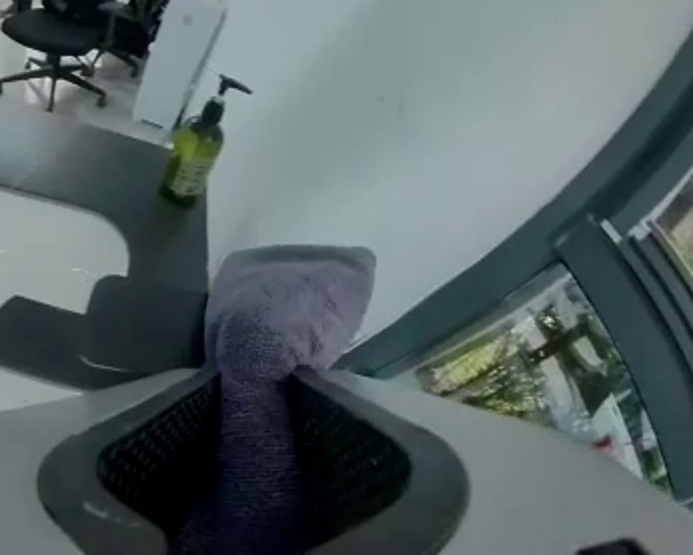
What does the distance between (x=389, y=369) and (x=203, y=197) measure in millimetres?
572

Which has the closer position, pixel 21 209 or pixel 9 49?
pixel 21 209

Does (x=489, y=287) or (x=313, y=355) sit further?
(x=489, y=287)

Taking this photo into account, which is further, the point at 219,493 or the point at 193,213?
the point at 193,213

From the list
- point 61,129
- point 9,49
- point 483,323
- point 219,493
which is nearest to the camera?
point 219,493

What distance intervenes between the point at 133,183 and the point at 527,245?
1.833 feet

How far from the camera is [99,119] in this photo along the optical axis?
1.18 m

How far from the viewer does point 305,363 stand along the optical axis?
0.11 metres

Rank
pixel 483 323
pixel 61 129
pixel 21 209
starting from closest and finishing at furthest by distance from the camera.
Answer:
pixel 21 209 < pixel 61 129 < pixel 483 323

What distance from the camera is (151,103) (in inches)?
52.95

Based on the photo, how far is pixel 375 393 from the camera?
0.10m

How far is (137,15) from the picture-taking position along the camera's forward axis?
4.107ft

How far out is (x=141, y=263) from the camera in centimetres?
29.7

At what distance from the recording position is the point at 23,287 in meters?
0.19

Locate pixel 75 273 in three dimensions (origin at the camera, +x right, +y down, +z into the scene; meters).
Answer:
(-0.282, 0.007, 0.238)

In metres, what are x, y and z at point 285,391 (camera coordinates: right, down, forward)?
(-0.020, 0.042, 0.107)

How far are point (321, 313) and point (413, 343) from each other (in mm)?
525

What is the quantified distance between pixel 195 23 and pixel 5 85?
123.2 centimetres

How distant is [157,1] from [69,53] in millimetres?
875

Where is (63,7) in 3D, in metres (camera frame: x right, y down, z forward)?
(-1.492, -1.509, 0.766)

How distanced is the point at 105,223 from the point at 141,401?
0.33 metres

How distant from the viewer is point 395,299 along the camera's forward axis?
48.3 centimetres

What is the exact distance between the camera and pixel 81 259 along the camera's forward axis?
24.9 centimetres
